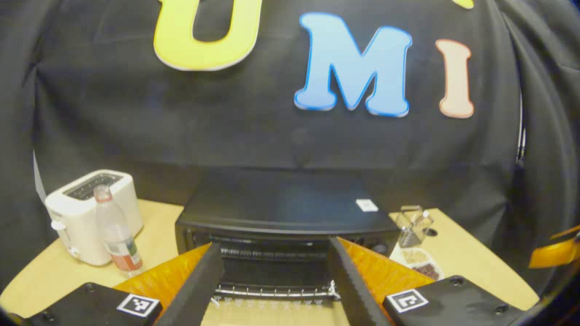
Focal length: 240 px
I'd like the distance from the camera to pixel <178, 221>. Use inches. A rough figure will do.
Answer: around 12 inches
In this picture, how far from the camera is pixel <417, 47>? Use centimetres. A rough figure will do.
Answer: around 59 centimetres
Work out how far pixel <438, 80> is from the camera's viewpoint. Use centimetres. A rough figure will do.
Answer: around 63 centimetres
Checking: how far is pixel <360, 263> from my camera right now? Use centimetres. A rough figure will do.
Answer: around 12 centimetres
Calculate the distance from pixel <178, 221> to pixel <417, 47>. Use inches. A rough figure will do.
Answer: around 33 inches
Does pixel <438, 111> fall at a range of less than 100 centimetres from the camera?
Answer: yes
